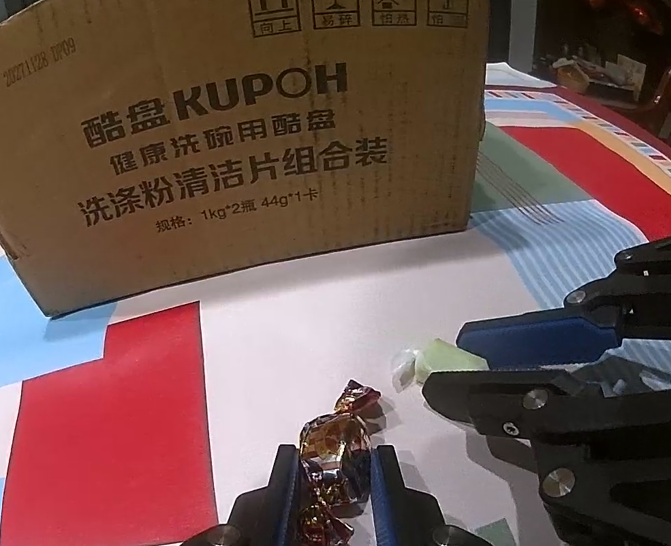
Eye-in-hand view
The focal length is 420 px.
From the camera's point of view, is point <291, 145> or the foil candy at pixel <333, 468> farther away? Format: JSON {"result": "point <291, 145>"}
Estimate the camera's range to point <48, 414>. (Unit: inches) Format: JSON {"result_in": 5.5}
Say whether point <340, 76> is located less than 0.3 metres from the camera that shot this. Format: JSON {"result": true}
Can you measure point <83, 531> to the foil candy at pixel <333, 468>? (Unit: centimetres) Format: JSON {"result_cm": 9.1}
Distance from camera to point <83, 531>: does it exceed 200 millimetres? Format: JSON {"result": false}
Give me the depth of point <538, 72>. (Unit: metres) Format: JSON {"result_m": 2.001}
